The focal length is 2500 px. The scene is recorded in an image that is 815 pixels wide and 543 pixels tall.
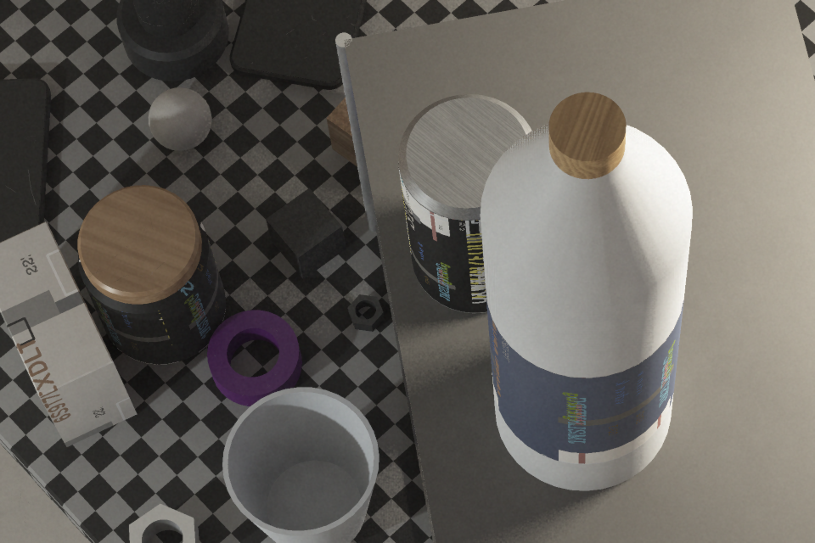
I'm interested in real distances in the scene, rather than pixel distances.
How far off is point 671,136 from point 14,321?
0.407 m

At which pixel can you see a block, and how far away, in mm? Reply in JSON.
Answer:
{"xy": [306, 233], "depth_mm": 1526}

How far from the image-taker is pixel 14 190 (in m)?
1.578

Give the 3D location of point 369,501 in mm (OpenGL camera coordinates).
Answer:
(-22, -132, -1440)

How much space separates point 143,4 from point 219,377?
0.783 feet

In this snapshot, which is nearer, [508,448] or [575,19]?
[508,448]

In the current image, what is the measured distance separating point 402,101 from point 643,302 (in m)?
0.329

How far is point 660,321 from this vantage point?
3.502 ft

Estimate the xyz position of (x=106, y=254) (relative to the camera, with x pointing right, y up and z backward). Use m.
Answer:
(-0.174, 0.010, -1.447)

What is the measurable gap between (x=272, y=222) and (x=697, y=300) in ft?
1.146

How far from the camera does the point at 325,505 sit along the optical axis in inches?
58.54

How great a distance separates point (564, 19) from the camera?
1341 mm

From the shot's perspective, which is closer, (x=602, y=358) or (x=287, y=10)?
(x=602, y=358)

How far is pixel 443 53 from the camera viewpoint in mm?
1337

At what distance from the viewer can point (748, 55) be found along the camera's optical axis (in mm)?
1325

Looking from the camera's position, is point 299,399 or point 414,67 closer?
point 414,67

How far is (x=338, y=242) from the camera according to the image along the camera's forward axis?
1541 mm

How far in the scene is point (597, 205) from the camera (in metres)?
0.989
